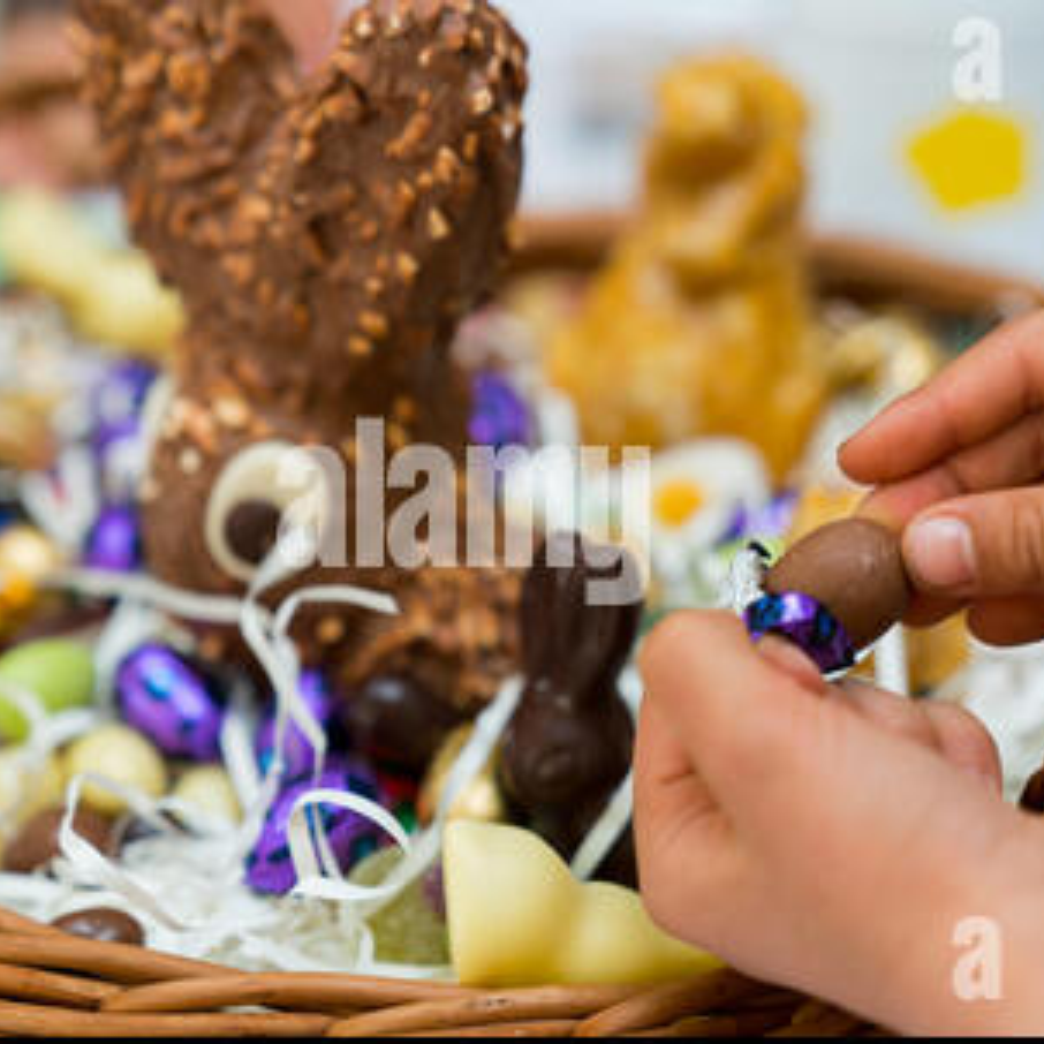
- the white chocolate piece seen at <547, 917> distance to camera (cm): 46.1
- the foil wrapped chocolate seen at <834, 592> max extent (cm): 3.3
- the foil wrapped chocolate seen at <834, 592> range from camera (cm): 44.3
